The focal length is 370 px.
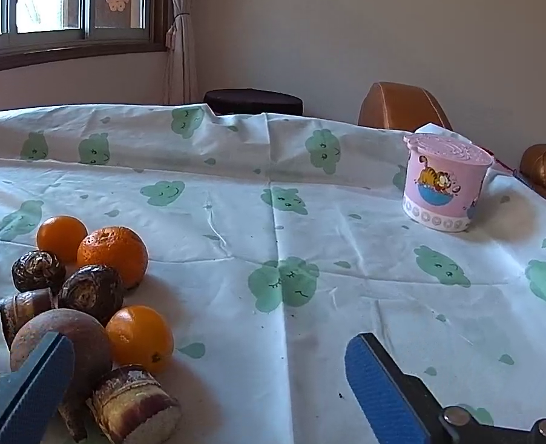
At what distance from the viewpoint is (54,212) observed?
0.979ft

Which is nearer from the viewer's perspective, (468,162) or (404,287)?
(404,287)

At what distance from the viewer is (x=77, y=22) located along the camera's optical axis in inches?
60.32

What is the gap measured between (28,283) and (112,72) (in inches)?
74.96

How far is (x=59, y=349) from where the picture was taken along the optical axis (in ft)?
0.288

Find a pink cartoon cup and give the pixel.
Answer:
(442, 192)

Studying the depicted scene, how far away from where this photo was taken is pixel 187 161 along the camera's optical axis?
0.424m

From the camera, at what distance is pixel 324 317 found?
0.228m

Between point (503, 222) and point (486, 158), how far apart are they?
0.071m

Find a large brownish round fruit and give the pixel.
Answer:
(77, 338)

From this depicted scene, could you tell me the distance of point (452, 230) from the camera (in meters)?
0.370

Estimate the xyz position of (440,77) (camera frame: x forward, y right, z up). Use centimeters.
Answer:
(213.9, 113.1, 93.3)

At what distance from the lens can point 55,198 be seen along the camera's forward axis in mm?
324

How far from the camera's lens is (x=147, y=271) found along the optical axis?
0.243 metres

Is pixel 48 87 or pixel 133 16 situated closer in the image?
pixel 48 87

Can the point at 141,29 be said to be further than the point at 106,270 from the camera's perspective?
Yes

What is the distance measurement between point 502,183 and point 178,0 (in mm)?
2270

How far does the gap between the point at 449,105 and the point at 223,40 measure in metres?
1.589

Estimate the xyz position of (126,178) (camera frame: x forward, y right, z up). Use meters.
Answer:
(0.390, -0.162, 0.050)
